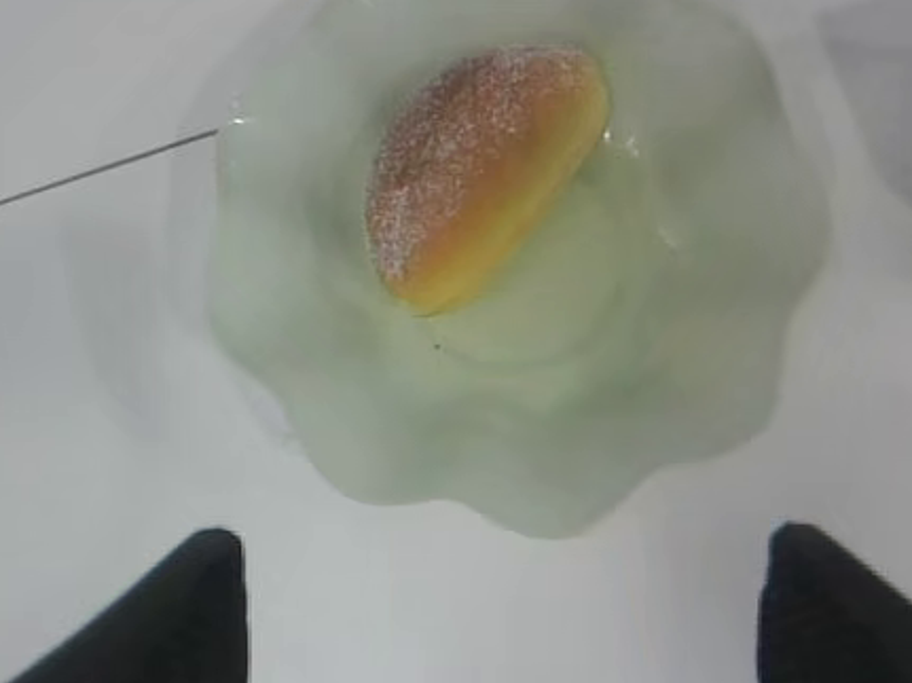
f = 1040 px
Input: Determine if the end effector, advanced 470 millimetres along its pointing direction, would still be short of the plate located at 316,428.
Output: no
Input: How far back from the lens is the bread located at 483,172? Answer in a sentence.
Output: The estimated depth of the bread located at 483,172 from the camera is 361 millimetres.
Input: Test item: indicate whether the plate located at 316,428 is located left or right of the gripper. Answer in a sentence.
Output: With the gripper as reference, the plate located at 316,428 sits to the left.
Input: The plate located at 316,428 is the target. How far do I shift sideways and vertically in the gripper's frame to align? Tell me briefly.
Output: The gripper should go 62 millimetres left and 90 millimetres down.
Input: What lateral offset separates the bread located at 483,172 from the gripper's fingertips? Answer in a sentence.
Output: The left/right gap between the gripper fingers and the bread located at 483,172 measures 4 millimetres left.
